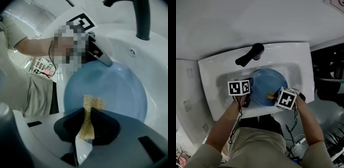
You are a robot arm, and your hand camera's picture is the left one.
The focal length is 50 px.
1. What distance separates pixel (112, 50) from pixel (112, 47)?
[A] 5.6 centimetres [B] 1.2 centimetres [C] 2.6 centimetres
B
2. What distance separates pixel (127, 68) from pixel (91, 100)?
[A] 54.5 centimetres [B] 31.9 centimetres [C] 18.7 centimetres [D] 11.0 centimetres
C
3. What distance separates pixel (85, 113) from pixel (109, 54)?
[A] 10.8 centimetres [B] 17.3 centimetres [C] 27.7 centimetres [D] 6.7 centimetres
C
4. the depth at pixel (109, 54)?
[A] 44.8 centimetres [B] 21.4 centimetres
B
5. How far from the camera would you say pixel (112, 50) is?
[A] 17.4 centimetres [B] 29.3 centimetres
A
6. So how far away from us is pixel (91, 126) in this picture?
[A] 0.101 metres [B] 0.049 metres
A
